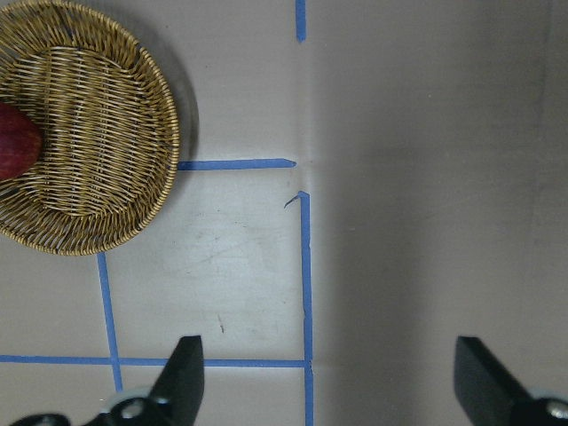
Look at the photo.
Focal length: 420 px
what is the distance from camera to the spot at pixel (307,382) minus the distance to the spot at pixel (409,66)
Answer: 8.5 cm
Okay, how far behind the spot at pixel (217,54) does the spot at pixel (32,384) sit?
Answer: 10.9 cm
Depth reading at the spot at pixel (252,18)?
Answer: 40.3 cm
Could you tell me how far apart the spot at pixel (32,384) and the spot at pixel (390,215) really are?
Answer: 49.1 cm
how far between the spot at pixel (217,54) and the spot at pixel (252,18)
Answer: 4.9 cm
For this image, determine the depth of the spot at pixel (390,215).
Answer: 43.6 cm
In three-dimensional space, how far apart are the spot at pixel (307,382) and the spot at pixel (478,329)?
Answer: 20.3 cm
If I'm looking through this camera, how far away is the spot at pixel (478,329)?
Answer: 45.7 cm
